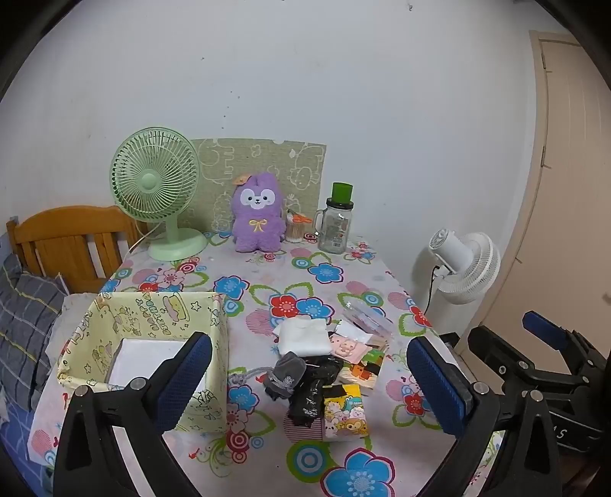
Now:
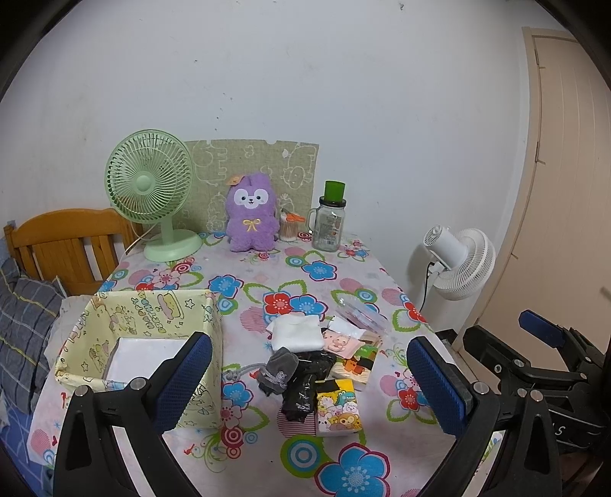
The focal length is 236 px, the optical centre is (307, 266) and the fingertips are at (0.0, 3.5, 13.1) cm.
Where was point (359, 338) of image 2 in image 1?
[366, 343]
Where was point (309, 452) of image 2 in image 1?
[315, 457]
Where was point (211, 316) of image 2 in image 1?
[218, 319]
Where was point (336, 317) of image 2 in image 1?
[342, 321]
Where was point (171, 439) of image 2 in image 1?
[175, 442]
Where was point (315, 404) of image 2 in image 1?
[322, 410]
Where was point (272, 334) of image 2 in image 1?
[278, 337]
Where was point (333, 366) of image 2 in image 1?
[340, 370]
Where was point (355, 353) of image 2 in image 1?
[363, 358]
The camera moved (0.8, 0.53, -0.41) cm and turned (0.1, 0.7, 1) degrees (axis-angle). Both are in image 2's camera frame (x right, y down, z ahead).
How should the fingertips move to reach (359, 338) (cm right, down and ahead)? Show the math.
Match in image 1: (366, 343)
Lens distortion: small
Without the rotation = (366, 343) rotated by (-0.1, -0.7, -1) degrees = (364, 342)
Parallax in x = 364 - 359 = 5 px, too small to triangulate
Depth by eye ≈ 35.1 cm
Right of the camera ≈ 8.1 cm
Down from the camera ≈ 11.3 cm
From the fingertips = (right, down, depth) - fingertips = (8.1, 11.3, 35.1) - (0.0, 3.5, 13.1) = (8.1, 7.8, 22.0) cm
Between the fingers? no
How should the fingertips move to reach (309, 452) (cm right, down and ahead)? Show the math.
Match in image 1: (315, 457)
Lens distortion: too large to triangulate
Depth by eye ≈ 20.6 cm
Right of the camera ≈ 0.1 cm
Down from the camera ≈ 20.9 cm
From the fingertips = (right, down, depth) - fingertips = (0.1, 20.9, 20.6) - (0.0, 3.5, 13.1) = (0.1, 17.4, 7.5) cm
Between the fingers? no
